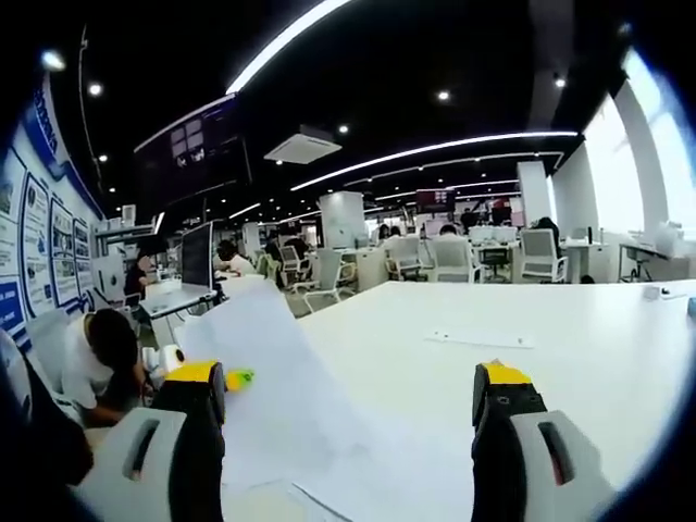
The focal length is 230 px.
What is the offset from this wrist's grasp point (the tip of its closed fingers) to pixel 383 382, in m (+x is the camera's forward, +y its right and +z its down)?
(0.265, 0.055, 0.171)

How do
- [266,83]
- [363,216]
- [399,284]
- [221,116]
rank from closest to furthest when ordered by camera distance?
[221,116] → [399,284] → [266,83] → [363,216]

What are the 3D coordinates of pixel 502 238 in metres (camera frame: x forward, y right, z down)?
(2.945, 2.382, -0.388)

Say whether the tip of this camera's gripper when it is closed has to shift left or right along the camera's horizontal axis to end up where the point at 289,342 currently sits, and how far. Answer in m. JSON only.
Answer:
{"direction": "left", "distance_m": 0.104}

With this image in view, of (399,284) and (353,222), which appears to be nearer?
(399,284)

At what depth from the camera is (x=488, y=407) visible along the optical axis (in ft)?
0.20

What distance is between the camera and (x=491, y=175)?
4.75m

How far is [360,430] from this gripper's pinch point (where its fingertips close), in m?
0.24

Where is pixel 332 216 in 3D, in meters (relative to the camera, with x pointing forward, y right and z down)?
(5.066, -0.365, -1.051)

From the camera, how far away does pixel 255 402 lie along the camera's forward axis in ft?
1.12

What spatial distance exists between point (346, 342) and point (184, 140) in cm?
91.2

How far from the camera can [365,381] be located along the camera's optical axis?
405 millimetres

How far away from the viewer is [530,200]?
3.89 m

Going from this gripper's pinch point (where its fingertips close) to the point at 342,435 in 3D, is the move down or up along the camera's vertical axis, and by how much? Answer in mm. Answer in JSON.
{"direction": "down", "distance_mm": 196}

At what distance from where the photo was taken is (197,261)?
0.73 metres

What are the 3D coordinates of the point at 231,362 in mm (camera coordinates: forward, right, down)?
(304, -186, 157)

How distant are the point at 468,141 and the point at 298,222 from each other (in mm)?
3895

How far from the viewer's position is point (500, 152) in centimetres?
386.9

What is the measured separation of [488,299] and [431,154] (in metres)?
4.69

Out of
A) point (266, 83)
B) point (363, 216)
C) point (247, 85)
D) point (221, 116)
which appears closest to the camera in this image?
point (221, 116)

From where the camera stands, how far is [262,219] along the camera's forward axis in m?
4.99

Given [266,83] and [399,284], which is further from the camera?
[266,83]

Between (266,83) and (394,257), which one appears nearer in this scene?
(266,83)

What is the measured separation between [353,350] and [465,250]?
2208 millimetres

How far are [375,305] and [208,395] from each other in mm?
845

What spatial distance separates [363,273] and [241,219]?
3.14 m

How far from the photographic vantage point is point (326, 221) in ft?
16.66
